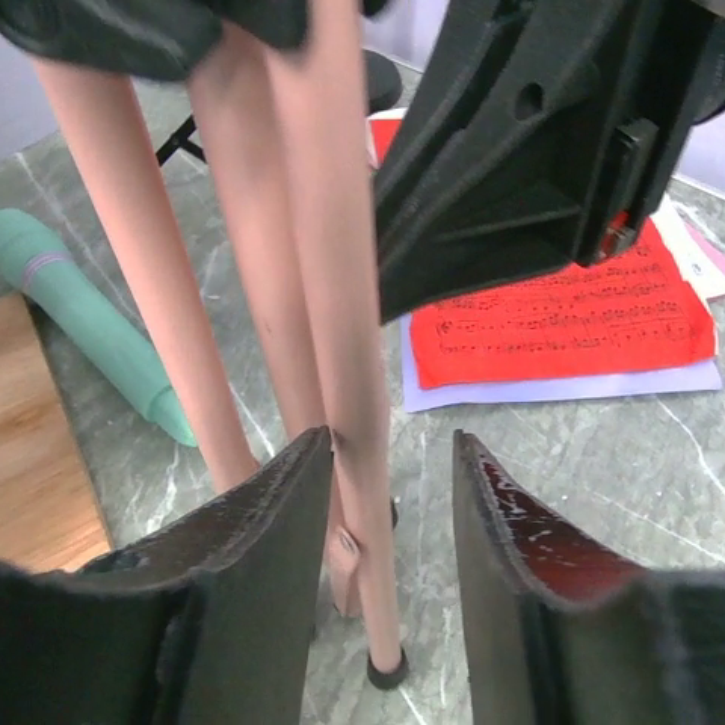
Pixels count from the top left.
**Suppose a robot must pull the red page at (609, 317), not push it, so it lines up with the image centre. Which side of the red page should the gripper hold, left or right?**
Left

**In standard image coordinates, is the x value of the red page greater than half the image width?**
Yes

